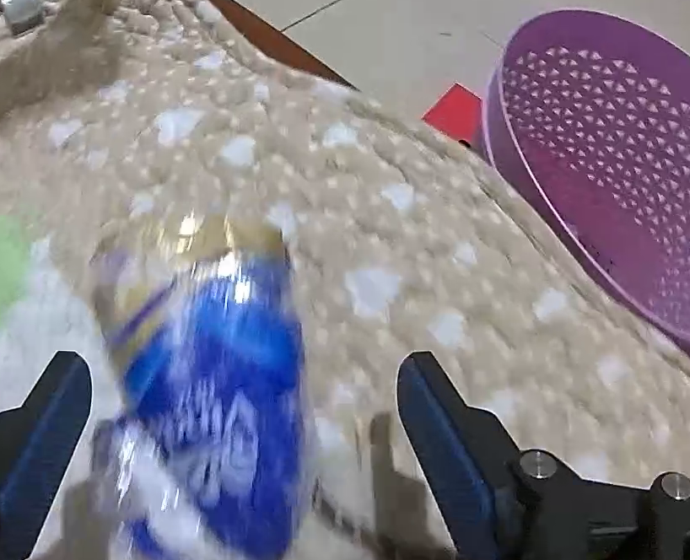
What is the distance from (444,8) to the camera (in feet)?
2.805

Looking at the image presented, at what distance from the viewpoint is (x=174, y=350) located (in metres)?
0.113

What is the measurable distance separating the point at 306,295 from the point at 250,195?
4.1 centimetres

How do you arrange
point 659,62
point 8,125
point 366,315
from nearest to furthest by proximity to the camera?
1. point 366,315
2. point 8,125
3. point 659,62

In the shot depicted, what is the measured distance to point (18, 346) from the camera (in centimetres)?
14.8

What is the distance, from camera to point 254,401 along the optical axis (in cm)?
11.4

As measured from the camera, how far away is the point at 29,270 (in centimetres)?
15.8

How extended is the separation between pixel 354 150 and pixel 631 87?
0.812ft

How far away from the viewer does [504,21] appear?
2.822 feet

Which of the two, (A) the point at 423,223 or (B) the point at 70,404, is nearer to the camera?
(B) the point at 70,404

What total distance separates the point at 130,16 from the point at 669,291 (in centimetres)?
39.7

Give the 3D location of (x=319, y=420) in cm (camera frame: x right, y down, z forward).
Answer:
(-0.7, 4.2, 15.1)

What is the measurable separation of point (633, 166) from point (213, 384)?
1.173 feet

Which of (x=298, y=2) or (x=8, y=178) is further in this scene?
(x=298, y=2)

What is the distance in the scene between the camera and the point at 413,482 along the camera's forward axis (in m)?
0.146

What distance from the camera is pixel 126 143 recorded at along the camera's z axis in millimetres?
178

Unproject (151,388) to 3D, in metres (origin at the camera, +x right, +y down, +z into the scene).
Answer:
(-0.045, 0.026, 0.114)

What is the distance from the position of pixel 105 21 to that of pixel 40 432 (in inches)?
8.17

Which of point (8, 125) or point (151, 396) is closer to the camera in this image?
point (151, 396)

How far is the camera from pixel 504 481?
8.0 centimetres

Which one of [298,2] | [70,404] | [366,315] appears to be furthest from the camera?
[298,2]

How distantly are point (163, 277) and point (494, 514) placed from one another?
88 millimetres

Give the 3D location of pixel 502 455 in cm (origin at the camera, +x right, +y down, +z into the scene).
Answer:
(2.9, 3.2, 8.7)
